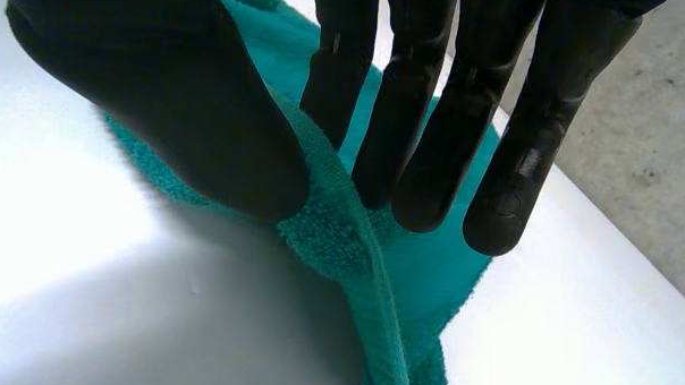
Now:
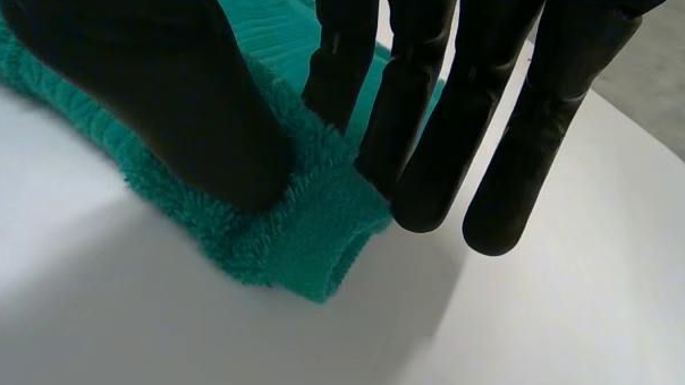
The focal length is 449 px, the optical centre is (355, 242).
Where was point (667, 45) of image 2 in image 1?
out of view
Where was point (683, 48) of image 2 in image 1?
out of view
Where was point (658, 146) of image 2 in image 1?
out of view
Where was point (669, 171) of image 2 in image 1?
out of view
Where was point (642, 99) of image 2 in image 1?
out of view
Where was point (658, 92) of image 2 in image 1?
out of view
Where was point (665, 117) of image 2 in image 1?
out of view
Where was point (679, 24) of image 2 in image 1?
out of view
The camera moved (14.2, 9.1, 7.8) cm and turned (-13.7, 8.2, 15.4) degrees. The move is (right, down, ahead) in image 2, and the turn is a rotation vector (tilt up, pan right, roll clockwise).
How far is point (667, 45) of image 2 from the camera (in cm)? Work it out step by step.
Match in image 1: out of view, so can't triangulate
Estimated depth ~ 50.5 cm
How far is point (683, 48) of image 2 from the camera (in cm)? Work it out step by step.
Match in image 1: out of view, so can't triangulate
Estimated depth ~ 50.0 cm
